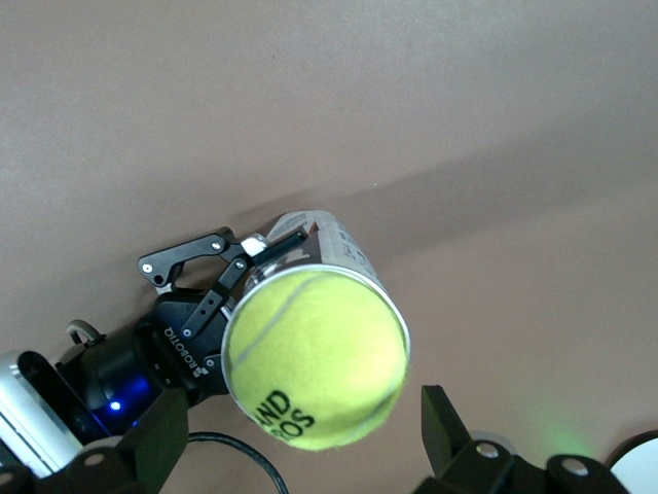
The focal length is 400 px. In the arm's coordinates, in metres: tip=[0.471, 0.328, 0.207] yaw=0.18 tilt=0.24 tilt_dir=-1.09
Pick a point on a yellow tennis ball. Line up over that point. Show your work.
Yellow tennis ball: at (314, 355)
Where the gripper would land: (305, 389)
Error right in the image ~ 0.004 m
Error up in the image ~ 0.015 m
Image right, in the arm's axes = (cos(yaw), sin(yaw)) = (cos(0.18), sin(0.18)) = (0.984, 0.179)
Image up, in the arm's axes = (-sin(yaw), cos(yaw)) = (-0.179, 0.984)
Move = error right * image right + error up * image up = 0.004 * (0.984, 0.179) + 0.015 * (-0.179, 0.984) = (0.001, 0.015) m
Goal = tip + move = (0.471, 0.328) + (0.001, 0.015) = (0.472, 0.343) m
Length of the move = sqrt(0.001**2 + 0.015**2) = 0.015 m
Lined up already (within 0.02 m)? 0.015 < 0.02, so yes
